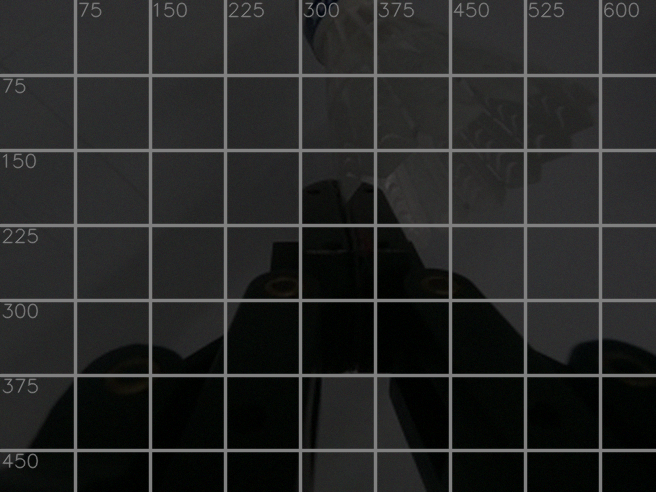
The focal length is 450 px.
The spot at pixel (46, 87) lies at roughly 15.1 cm from the camera.
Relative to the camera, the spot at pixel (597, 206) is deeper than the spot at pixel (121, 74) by 4.3 cm.
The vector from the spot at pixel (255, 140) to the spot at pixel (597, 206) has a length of 15.3 cm.
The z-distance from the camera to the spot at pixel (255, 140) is 16.6 cm.
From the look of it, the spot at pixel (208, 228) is 15.6 cm from the camera.
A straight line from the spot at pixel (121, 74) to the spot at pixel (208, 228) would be 6.4 cm long.
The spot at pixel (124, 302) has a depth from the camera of 14.5 cm.
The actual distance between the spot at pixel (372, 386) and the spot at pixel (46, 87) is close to 15.6 cm.
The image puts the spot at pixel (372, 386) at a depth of 16.1 cm.
